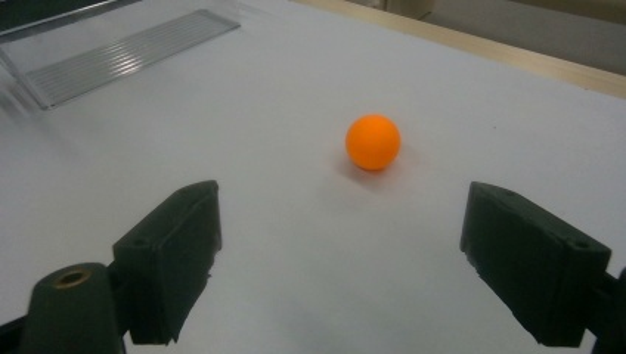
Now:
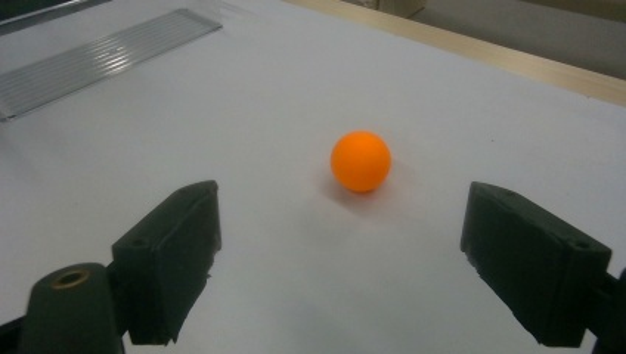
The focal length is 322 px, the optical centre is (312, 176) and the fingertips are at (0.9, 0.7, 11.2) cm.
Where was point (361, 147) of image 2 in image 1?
[373, 130]
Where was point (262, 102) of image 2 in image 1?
[279, 94]
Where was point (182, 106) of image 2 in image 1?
[204, 98]
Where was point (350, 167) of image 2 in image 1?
[363, 147]
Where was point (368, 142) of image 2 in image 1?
[380, 125]
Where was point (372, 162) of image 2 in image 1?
[383, 143]
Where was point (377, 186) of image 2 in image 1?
[387, 165]
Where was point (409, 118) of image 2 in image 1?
[417, 108]
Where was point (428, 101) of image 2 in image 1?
[435, 92]
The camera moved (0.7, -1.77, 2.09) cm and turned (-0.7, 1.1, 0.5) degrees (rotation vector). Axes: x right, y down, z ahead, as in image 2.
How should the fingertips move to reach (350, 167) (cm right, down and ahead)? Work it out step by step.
Same point in image 1: (363, 147)
Lens distortion: small
With the camera's turn undone = (363, 147) rotated by (0.7, -1.1, -0.5) degrees = (356, 143)
Disparity in y = 143 - 167 = -24 px
Pixels from centre = 143 - 176 = -33 px
Depth = (focal length · move down - pixels from centre · move ahead) / disparity = (322 · (-1.77) - (-33) · 2.09) / (-24) = (-569.94 - (-68.97)) / (-24) = -500.97 / (-24) = 20.9 cm
Right of the camera = (x - centre x) · depth / focal length = (350 - 312) · 20.9 / 322 = 2.5 cm
Down from the camera = (y - centre y) · depth / focal length = (167 - 176) · 20.9 / 322 = -0.6 cm
From the fingertips = (right, down, depth) - fingertips = (2.5, -0.6, 20.9) - (0.9, 0.7, 11.2) = (1.6, -1.3, 9.7) cm
Between the fingers? no
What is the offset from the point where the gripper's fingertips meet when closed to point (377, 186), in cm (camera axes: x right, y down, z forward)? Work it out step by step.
Same point in image 1: (387, 165)
Lens distortion: small
With the camera's turn undone = (387, 165) rotated by (0.7, -1.1, -0.5) degrees = (380, 160)
Disparity in y = 160 - 186 = -26 px
Pixels from centre = 160 - 176 = -16 px
Depth = (focal length · move down - pixels from centre · move ahead) / disparity = (322 · (-1.77) - (-16) · 2.09) / (-26) = (-569.94 - (-33.44)) / (-26) = -536.5 / (-26) = 20.6 cm
Right of the camera = (x - centre x) · depth / focal length = (377 - 312) · 20.6 / 322 = 4.2 cm
Down from the camera = (y - centre y) · depth / focal length = (186 - 176) · 20.6 / 322 = 0.6 cm
From the fingertips = (right, down, depth) - fingertips = (4.2, 0.6, 20.6) - (0.9, 0.7, 11.2) = (3.3, -0.1, 9.4) cm
Between the fingers? no
